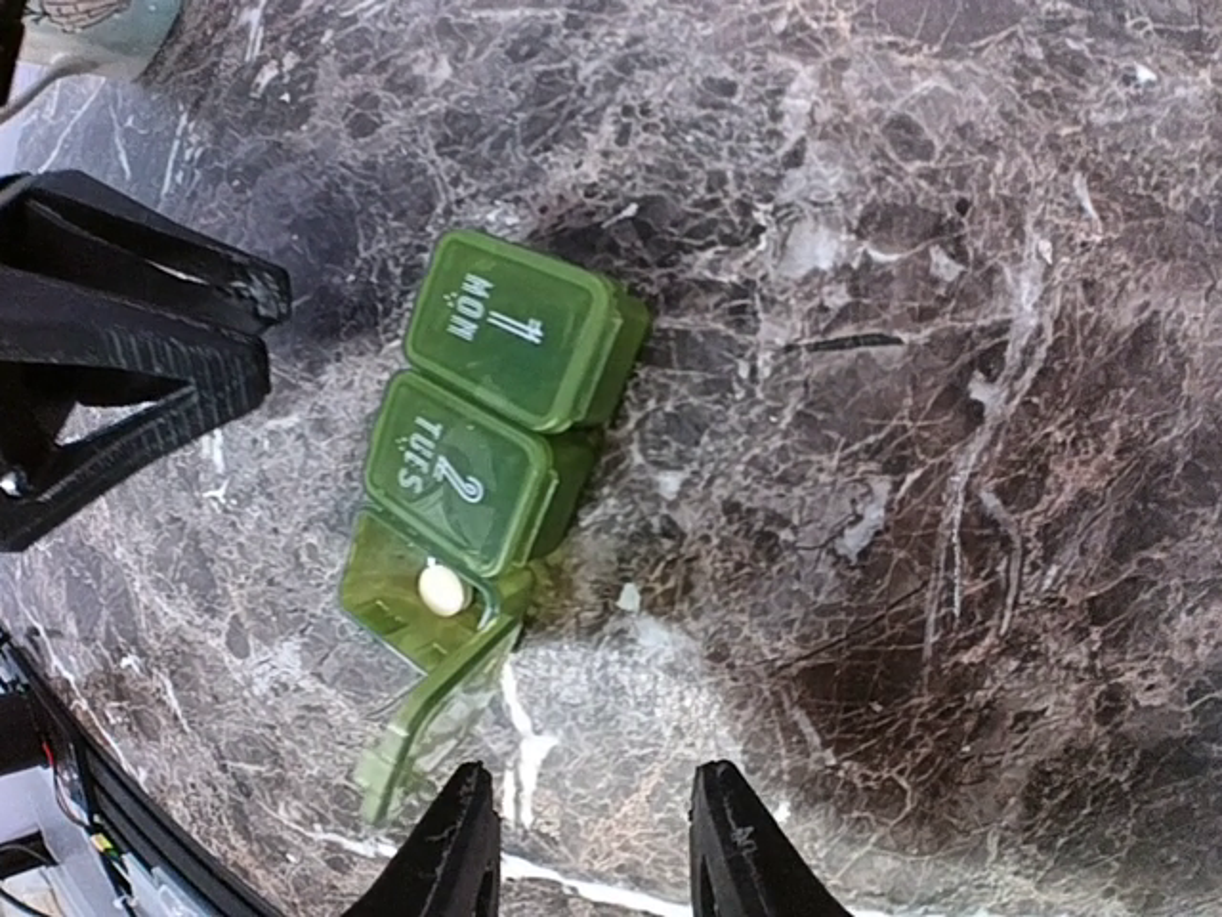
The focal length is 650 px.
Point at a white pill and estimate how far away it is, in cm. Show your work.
Position in the image: (440, 591)
Endpoints: (423, 571), (462, 610)
Apparent span = √((462 − 423)² + (610 − 571)²) = 55 px
True span ≈ 1.2 cm
Depth = focal length × true span ÷ apparent span = 650 × 1.2 ÷ 55 = 14.2 cm
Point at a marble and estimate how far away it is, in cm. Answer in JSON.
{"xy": [888, 562], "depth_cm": 10.6}
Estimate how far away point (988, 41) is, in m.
0.09
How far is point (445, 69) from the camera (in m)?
0.15
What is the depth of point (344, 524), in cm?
16.8
